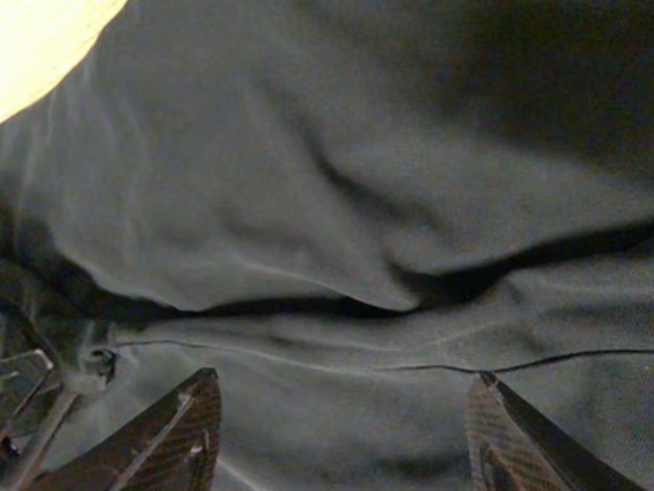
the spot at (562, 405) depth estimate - 0.171 m
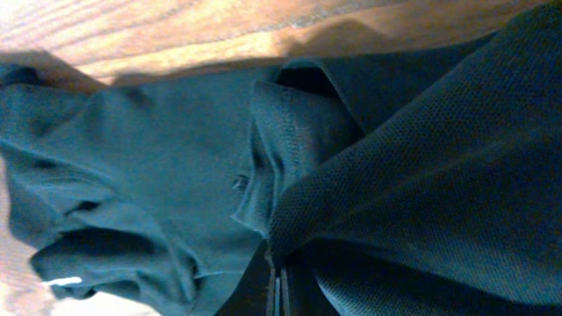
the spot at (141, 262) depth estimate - 0.212 m
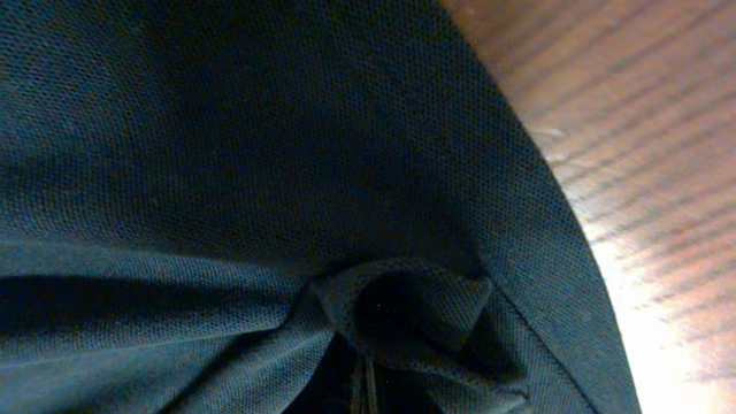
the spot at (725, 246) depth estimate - 0.076 m
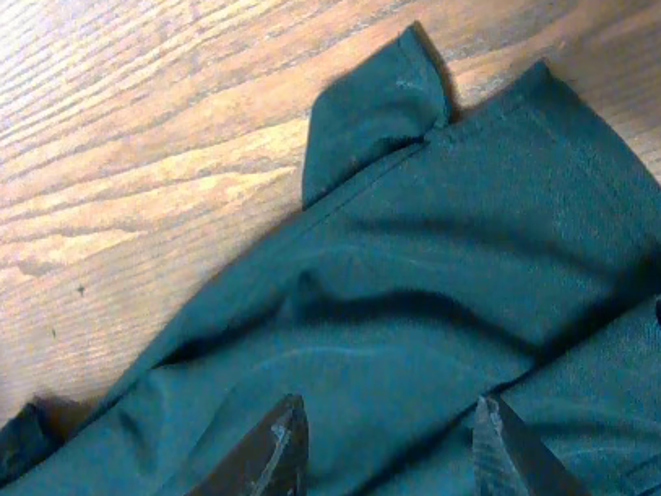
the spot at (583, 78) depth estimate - 0.191 m
